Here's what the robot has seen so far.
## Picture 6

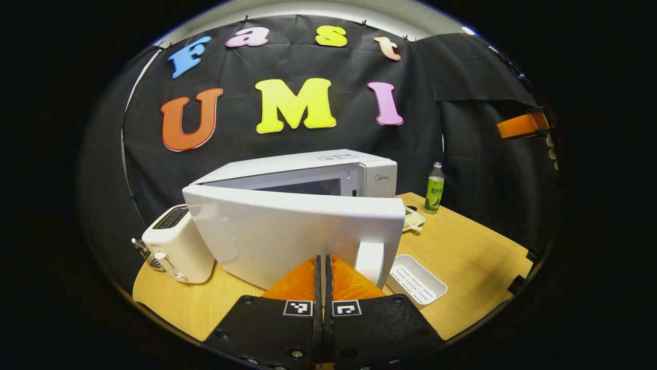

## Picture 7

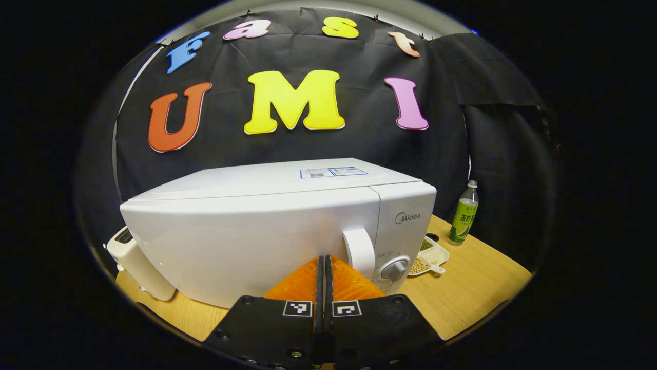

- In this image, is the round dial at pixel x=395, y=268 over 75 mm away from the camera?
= Yes.
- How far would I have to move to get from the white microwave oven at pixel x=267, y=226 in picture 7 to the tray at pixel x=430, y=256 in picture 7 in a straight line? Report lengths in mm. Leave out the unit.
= 377
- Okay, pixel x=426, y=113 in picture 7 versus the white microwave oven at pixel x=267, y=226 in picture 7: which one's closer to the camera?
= white microwave oven at pixel x=267, y=226 in picture 7
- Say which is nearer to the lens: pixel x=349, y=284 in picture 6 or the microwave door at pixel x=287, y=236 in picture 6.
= pixel x=349, y=284 in picture 6
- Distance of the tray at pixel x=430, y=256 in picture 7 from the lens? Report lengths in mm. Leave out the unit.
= 301
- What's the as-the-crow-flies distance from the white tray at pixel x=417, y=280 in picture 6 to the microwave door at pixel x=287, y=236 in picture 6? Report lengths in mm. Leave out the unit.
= 282
